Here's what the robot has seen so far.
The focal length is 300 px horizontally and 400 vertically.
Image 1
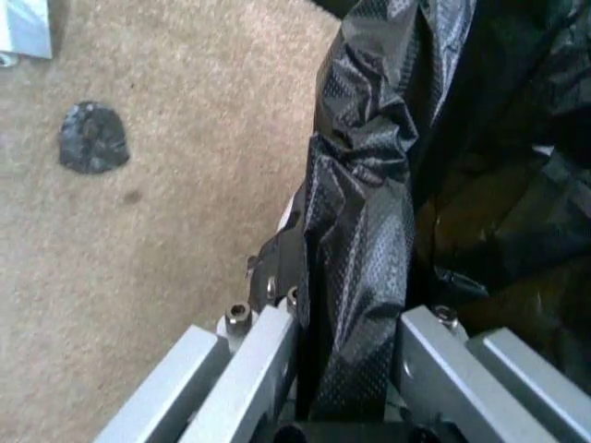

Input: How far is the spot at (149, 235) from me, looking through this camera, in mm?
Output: Roughly 335 millimeters from the viewpoint.
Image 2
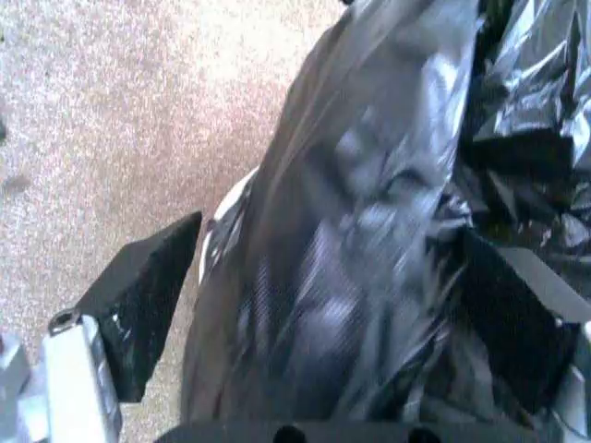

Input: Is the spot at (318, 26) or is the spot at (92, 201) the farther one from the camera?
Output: The spot at (318, 26).
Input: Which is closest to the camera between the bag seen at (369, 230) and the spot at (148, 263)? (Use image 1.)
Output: Pretty sure it's the bag seen at (369, 230).
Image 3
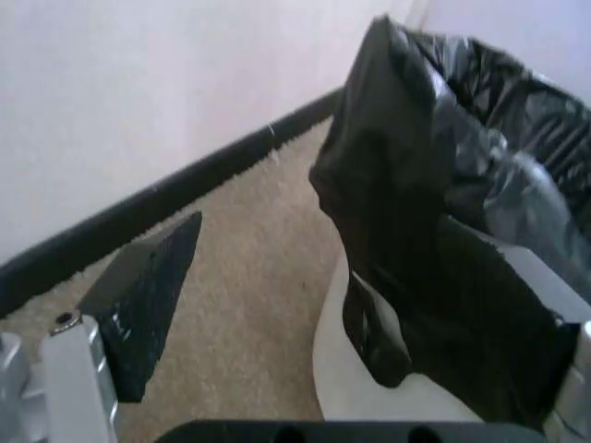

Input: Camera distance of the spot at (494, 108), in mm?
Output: The spot at (494, 108) sits about 301 millimeters away.
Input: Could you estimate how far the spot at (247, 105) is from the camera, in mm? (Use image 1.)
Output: Maybe 411 millimeters.
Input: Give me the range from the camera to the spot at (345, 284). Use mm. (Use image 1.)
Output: Somewhere near 82 millimeters.
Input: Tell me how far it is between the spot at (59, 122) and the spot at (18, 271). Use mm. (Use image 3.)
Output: 128 millimeters or so.
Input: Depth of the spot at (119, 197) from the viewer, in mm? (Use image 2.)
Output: It's 309 millimeters away.
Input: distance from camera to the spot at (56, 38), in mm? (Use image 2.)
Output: The camera is 294 millimeters from the spot at (56, 38).
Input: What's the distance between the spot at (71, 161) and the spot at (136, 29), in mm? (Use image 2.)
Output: Best guess: 131 millimeters.
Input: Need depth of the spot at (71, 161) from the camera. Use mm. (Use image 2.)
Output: The depth is 291 millimeters.
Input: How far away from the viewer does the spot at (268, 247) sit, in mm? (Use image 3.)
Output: Roughly 471 millimeters.
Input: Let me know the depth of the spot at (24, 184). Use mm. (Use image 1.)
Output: Close to 292 millimeters.
